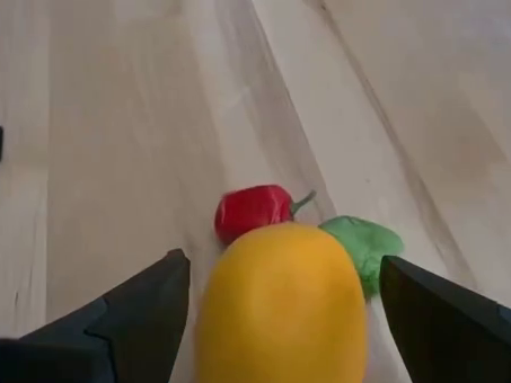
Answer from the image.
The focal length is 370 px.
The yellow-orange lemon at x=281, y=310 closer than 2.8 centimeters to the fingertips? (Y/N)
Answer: Y
